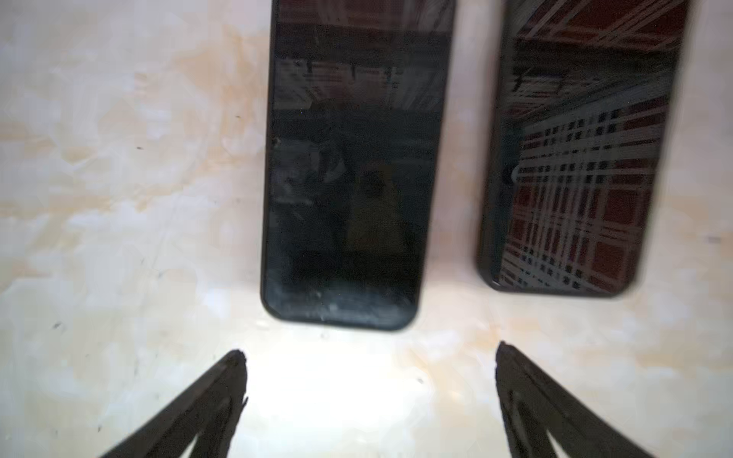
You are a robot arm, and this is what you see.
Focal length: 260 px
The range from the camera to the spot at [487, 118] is 4.6 in.
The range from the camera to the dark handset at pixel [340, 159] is 4.4 in.
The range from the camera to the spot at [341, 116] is 4.3 in.
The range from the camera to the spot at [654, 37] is 4.2 in.
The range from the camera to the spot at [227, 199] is 4.8 in.
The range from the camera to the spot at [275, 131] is 4.3 in.
